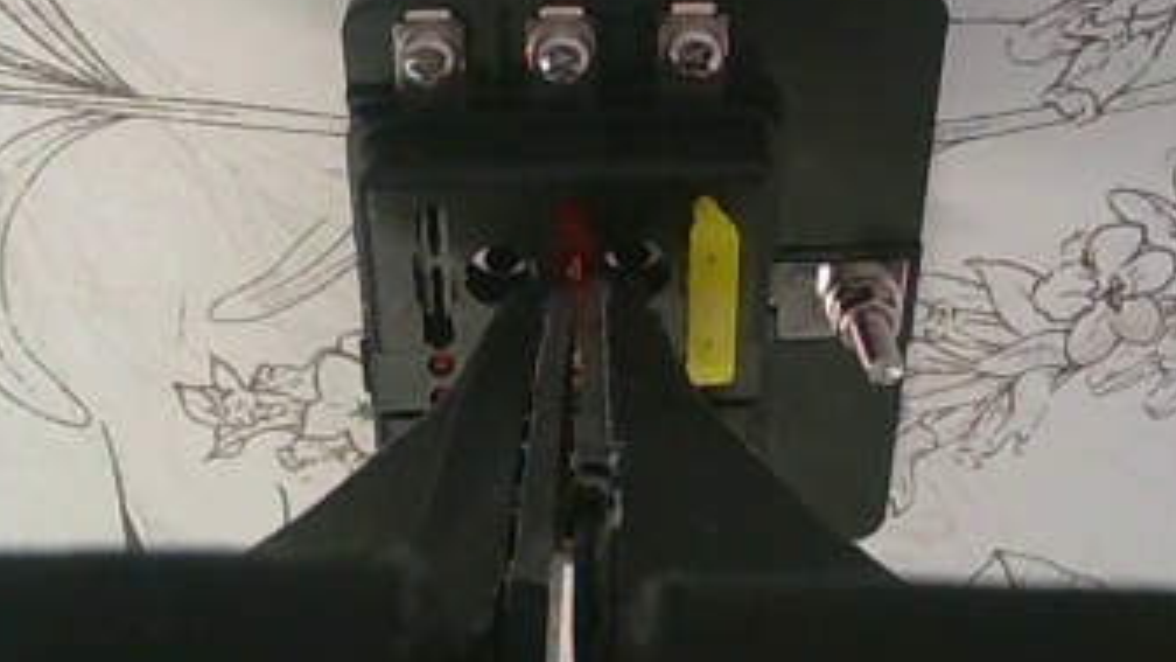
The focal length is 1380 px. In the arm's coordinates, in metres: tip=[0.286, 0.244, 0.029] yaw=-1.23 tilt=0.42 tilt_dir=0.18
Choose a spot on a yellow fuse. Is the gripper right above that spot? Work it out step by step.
Yellow fuse: at (712, 243)
Where the gripper would land: (533, 260)
Gap right in the image: about 0.021 m
Gap up in the image: about 0.002 m
Image right, in the arm's axes = (cos(yaw), sin(yaw)) = (cos(-1.23), sin(-1.23)) = (0.334, -0.942)
Image up, in the arm's axes = (-sin(yaw), cos(yaw)) = (0.942, 0.334)
Move = gap right * image right + gap up * image up = 0.021 * (0.334, -0.942) + 0.002 * (0.942, 0.334) = (0.009, -0.019) m
New position = tip + move = (0.286, 0.244) + (0.009, -0.019) = (0.295, 0.225) m
Length of the move = sqrt(0.009^2 + (-0.019)^2) = 0.021 m
Lined up (within 0.02 m)? 0.021 >= 0.02, so no
